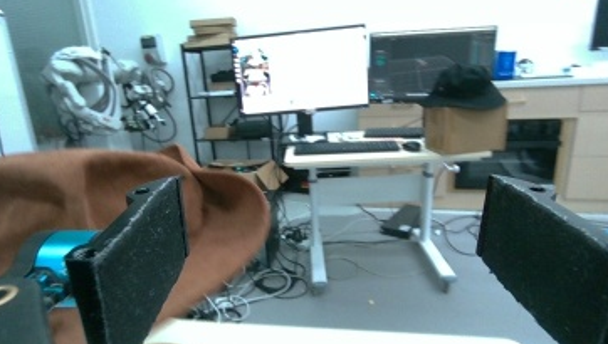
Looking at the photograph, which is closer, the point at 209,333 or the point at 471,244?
the point at 209,333

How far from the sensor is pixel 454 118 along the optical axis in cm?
138.9

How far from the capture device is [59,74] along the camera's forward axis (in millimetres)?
2525

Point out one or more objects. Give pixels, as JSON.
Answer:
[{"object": "hat", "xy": [20, 207]}]

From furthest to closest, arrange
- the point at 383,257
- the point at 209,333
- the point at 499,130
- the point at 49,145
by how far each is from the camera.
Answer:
the point at 49,145
the point at 383,257
the point at 499,130
the point at 209,333

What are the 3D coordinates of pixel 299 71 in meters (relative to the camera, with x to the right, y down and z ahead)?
(-0.021, -0.474, 1.730)

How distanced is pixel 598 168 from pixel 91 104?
3.55 meters

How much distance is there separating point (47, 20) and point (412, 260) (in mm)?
3246

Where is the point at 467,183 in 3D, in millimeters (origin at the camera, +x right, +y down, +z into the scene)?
(1157, 84, 2610)

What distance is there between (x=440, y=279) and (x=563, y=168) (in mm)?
1322

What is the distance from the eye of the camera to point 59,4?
298.3cm

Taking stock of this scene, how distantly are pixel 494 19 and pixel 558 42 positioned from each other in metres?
0.45

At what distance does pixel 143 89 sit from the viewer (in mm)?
3089

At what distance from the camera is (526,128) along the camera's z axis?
8.008ft

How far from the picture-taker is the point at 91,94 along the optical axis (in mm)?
2761

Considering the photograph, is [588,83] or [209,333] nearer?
[209,333]

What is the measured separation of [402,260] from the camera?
2.00m

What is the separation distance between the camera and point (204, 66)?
132.06 inches
